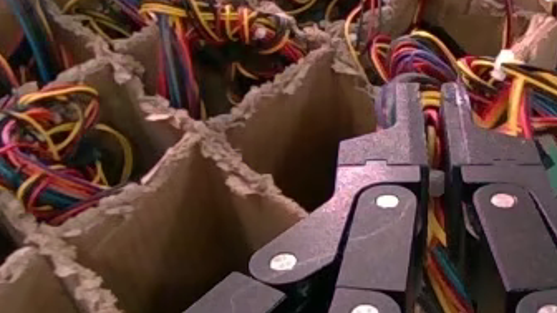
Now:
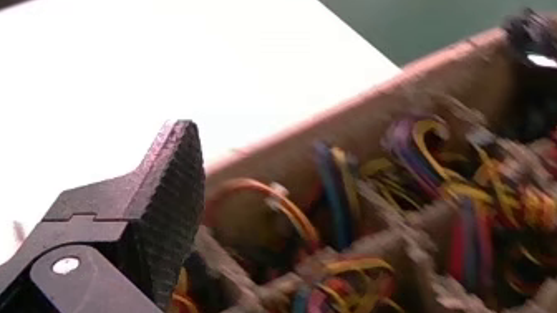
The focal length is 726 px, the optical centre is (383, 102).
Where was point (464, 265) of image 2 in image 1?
[169, 82]
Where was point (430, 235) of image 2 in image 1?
[135, 58]
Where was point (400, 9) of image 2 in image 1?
out of view
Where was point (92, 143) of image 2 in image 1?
out of view
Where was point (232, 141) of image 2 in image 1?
out of view
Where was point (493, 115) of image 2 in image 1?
out of view
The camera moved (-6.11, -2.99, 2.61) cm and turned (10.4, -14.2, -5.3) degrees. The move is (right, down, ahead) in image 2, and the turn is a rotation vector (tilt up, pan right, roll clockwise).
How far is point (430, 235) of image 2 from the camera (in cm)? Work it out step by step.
Match in image 1: (135, 58)
Lens distortion: small
Corrected for the turn = (135, 58) rotated by (-10.4, 14.2, 5.3) degrees = (322, 176)
Parallax in x = 322 − 430 = -108 px
Pixels from centre = 322 − 383 = -61 px
Depth = (focal length × move right − pixels from centre × move ahead) / parallax = (726 × (-6.11) − (-61) × 2.61) / (-108) = (-4435.86 − (-159.21)) / (-108) = -4276.65 / (-108) = 39.6 cm
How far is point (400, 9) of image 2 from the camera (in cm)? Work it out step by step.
Match in image 1: out of view, so can't triangulate
Depth by eye ≈ 229.2 cm
